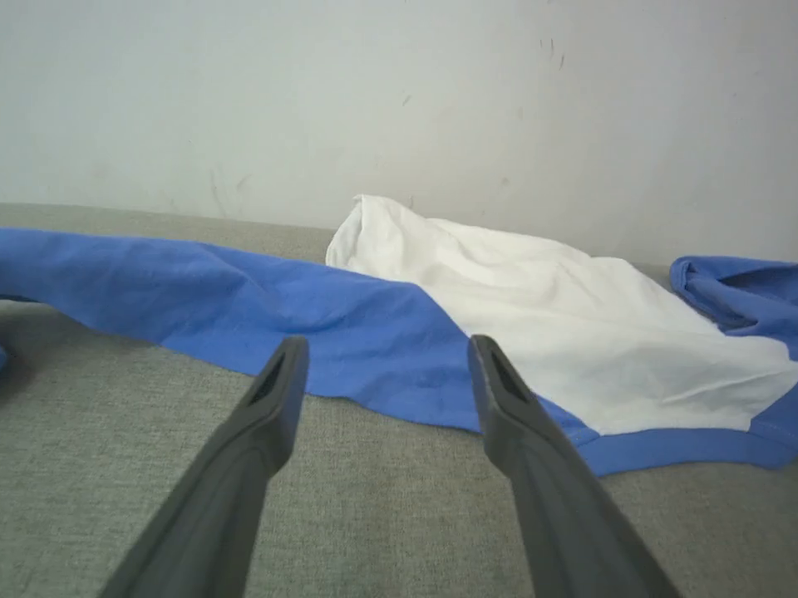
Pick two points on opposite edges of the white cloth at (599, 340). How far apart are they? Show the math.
True size ≈ 32.0 cm
Endpoints: (351, 211), (751, 419)
Apparent size = √((751 − 351)² + (419 − 211)²) = 451 px
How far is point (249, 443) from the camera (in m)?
0.07
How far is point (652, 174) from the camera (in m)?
0.58
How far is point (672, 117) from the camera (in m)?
0.54
